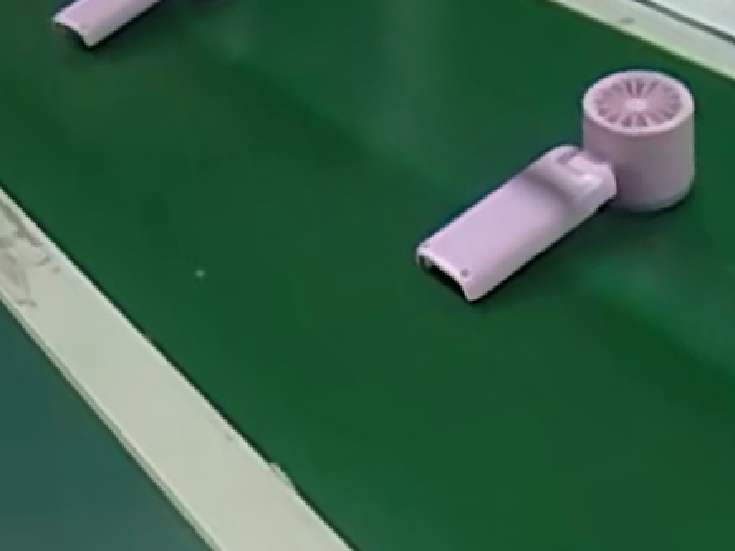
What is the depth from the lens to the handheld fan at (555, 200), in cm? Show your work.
Edge pixels: (465, 301), (691, 93)
Actual size across the view ≈ 15.8 cm
Size in the image = sqrt((691 - 465)^2 + (301 - 93)^2) = 307 px
Focal length ≈ 1200 px
Distance from the camera = focal length * actual size / size in the image = 1200 * 15.8 / 307 = 61.8 cm
